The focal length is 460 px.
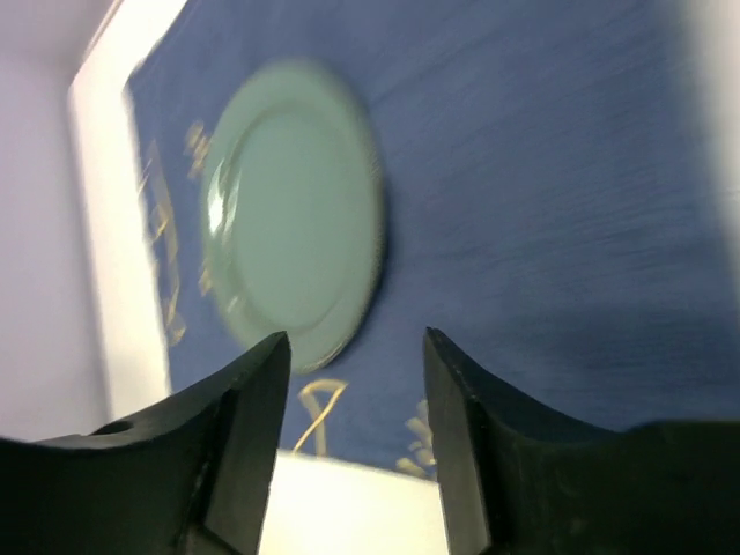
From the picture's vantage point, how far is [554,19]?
187mm

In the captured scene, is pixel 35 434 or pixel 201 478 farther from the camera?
pixel 35 434

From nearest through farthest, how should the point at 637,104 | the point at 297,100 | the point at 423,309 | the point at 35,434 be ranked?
the point at 637,104
the point at 423,309
the point at 297,100
the point at 35,434

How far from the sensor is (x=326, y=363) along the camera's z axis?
298mm

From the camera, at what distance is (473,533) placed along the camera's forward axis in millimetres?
77

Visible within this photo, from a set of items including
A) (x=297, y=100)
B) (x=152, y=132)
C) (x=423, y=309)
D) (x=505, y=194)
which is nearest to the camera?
(x=505, y=194)

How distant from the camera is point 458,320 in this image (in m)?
0.229

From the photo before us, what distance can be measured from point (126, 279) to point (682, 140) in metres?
0.594

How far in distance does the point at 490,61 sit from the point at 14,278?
2.543 feet

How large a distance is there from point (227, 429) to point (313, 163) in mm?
229

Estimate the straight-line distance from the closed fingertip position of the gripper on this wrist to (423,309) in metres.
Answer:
0.100

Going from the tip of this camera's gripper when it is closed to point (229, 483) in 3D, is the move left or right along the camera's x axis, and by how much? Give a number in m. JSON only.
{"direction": "left", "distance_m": 0.022}

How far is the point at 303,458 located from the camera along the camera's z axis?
1.142 feet

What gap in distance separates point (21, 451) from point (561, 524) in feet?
0.177

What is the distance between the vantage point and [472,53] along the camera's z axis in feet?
0.695

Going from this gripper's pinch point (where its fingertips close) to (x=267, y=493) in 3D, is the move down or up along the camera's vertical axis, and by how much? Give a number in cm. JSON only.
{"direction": "down", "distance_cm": 3.5}

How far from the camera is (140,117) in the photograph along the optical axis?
49.2 cm

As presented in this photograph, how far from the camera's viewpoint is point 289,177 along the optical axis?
0.309 meters

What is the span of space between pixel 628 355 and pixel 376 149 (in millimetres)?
162

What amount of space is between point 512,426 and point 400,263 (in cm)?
18.2

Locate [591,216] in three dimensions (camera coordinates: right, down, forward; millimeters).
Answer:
(89, -26, 184)

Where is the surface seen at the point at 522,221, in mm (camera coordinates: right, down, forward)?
(67, -27, 204)

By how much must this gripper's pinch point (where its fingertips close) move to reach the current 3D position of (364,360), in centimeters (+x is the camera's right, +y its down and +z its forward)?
(0.1, 2.8, 12.7)

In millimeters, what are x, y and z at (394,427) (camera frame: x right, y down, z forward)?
(13, 82, 257)

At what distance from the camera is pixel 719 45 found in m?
0.156

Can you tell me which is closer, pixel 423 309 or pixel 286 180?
pixel 423 309
